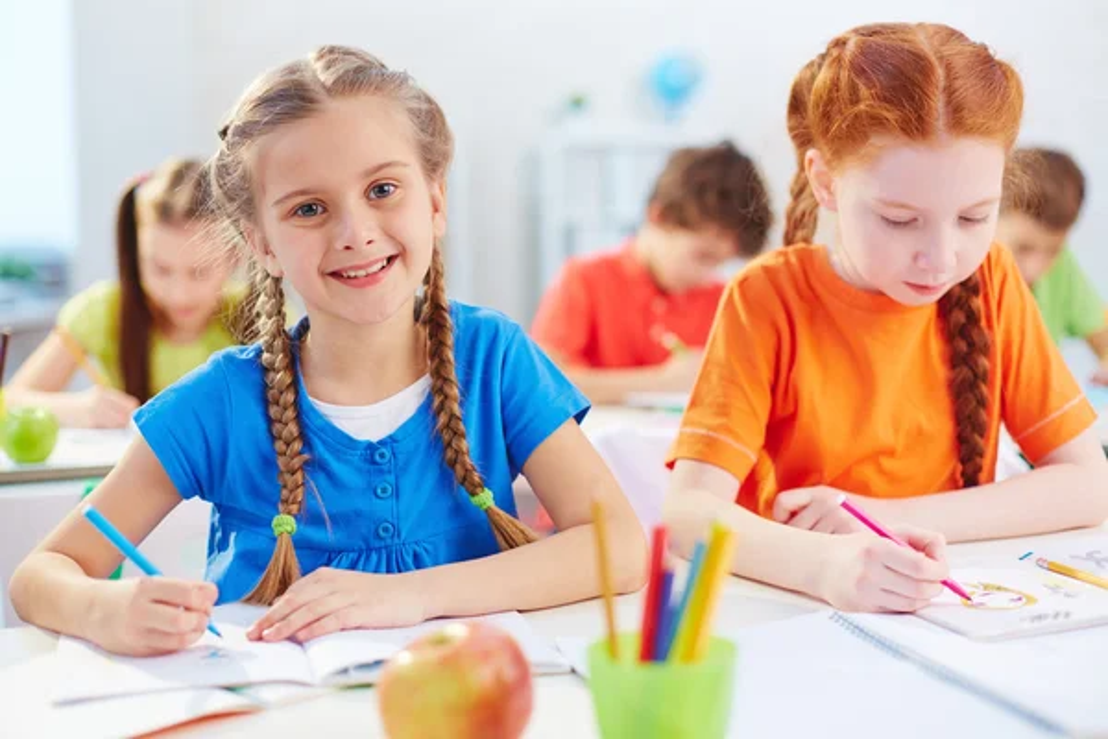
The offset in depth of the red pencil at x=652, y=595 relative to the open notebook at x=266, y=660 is -25 centimetres.
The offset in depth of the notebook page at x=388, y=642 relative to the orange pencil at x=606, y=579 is 27 centimetres.
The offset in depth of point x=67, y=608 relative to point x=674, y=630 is 34 centimetres.
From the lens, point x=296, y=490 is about 158 centimetres away.
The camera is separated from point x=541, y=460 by 164 centimetres.
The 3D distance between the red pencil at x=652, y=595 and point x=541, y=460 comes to 58 centimetres.
